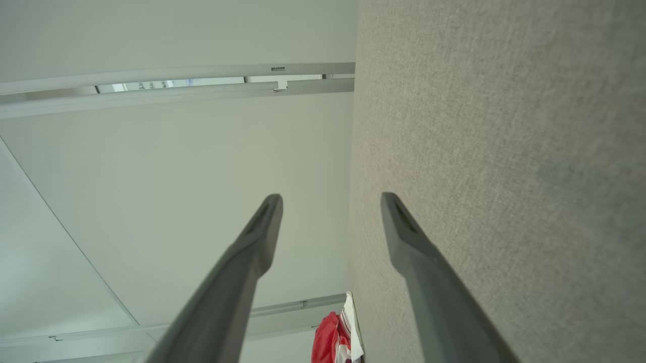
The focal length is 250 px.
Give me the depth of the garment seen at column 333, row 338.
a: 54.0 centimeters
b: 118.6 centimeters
a

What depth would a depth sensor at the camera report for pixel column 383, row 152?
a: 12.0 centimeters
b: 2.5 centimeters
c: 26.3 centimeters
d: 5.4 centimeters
c

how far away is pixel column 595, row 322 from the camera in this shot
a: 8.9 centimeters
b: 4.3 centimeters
a

